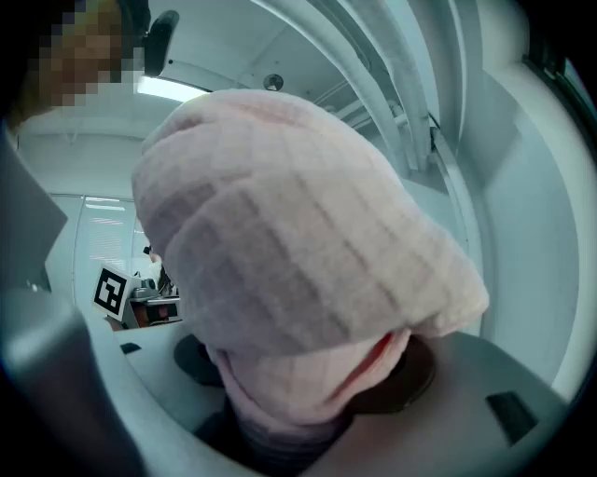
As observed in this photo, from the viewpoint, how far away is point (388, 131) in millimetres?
696

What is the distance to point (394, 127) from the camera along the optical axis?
65.6 centimetres

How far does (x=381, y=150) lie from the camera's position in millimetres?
1387

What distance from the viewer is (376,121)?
645 mm

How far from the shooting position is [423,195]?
1100 mm

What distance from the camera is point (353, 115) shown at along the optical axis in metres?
1.248

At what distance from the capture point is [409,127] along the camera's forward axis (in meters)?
0.645

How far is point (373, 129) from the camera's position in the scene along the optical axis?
1.437 m
